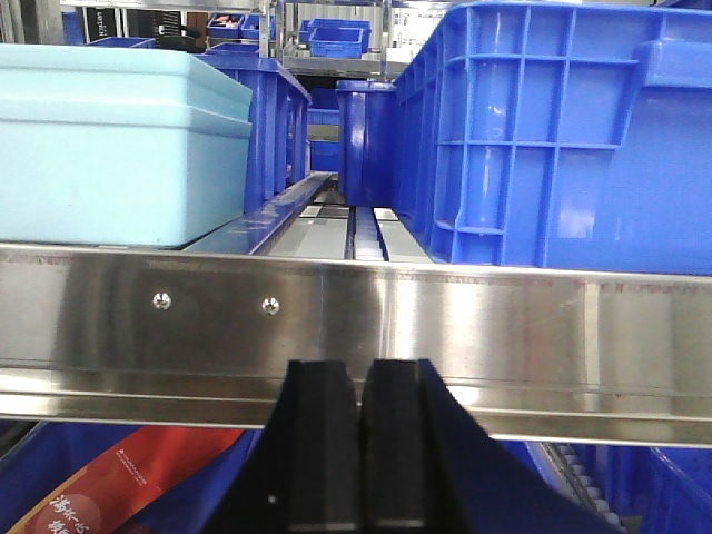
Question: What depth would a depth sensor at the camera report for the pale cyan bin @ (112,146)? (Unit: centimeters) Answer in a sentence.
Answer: In camera coordinates, the pale cyan bin @ (112,146) has a depth of 37.9 cm.

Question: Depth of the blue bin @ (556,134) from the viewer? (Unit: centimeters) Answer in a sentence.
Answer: The blue bin @ (556,134) has a depth from the camera of 32.4 cm.

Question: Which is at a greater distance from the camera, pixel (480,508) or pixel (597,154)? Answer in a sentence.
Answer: Between pixel (597,154) and pixel (480,508), the one that lies farther from the camera is pixel (597,154).

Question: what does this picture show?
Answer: a low, close-up view of a shiny metal surface with a pale turquoise tub on the left and a big blue plastic crate on the right, with dark gripper fingers poking in at the bottom.

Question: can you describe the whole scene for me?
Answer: a metal-edged surface runs across the view, holding a light turquoise plastic container on the left and a large ribbed blue crate on the right, with more blue bins further back. below the metal edge there's more blue plastic and a red-orange package with white writing at the lower left. the dark fingers of a gripper show at the bottom centre.

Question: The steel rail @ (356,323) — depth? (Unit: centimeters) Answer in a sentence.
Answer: The distance between the lens and the steel rail @ (356,323) is 28.6 cm.

